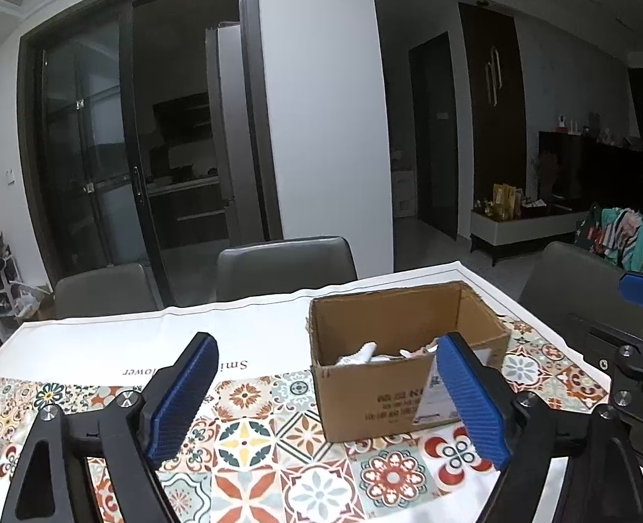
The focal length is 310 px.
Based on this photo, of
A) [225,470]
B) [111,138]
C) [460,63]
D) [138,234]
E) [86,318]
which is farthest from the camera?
[460,63]

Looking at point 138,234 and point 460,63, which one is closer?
point 138,234

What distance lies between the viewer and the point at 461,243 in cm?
283.2

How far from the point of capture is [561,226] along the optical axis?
2.256 meters

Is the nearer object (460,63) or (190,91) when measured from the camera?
(460,63)

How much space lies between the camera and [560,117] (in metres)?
2.220

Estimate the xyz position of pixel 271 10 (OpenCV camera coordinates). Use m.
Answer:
(-0.249, -1.200, 1.129)

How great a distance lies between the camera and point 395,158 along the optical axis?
364.4 cm

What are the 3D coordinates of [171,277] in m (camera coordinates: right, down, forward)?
(-1.452, 0.165, 2.774)

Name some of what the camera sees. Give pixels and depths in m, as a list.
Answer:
- patterned tablecloth (250, 465): 0.339 m

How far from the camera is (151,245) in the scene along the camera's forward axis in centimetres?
156.0

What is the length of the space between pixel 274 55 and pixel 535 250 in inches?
104.77

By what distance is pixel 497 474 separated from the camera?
27.1cm

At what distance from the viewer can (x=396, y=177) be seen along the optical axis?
11.527 ft

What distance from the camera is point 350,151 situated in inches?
57.49

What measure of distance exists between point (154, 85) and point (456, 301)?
12.318 ft

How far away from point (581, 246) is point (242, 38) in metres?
1.908

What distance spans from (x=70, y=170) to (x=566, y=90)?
4363 mm
